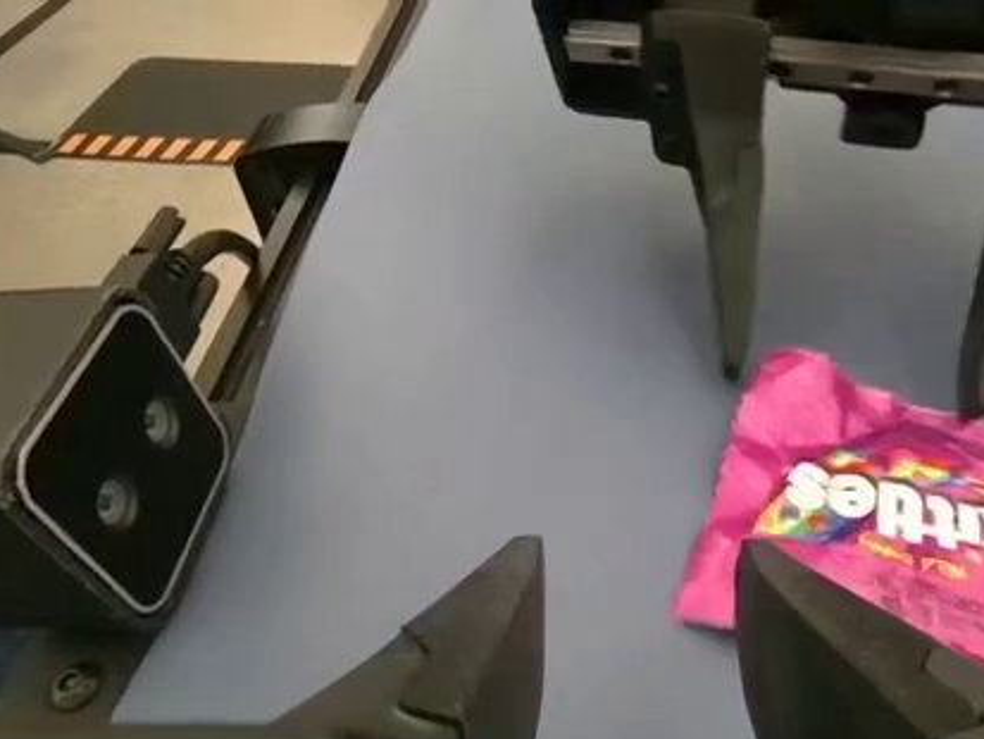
Should the hand be moved left or right to match up with the magenta candy packet?
Answer: Right
What depth does the camera see the magenta candy packet at, in cm?
Answer: 15.3 centimetres
